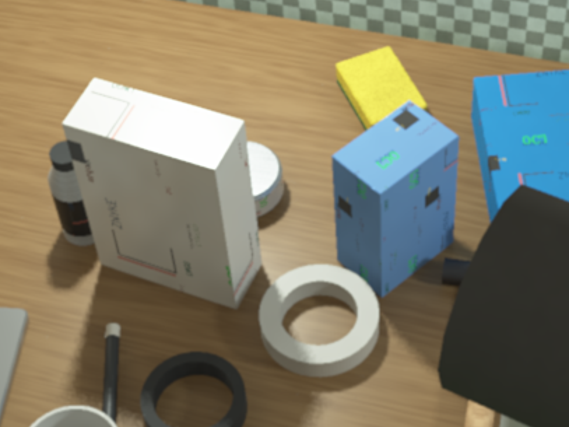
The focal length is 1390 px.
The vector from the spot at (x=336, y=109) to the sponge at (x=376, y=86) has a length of 0.05 m.
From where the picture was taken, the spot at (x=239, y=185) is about 1.29 m away.
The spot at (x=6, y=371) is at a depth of 1.34 m.
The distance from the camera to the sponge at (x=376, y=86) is 1.52 m.
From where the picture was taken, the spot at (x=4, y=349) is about 1.36 m away.
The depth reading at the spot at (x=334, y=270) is 1.38 m.
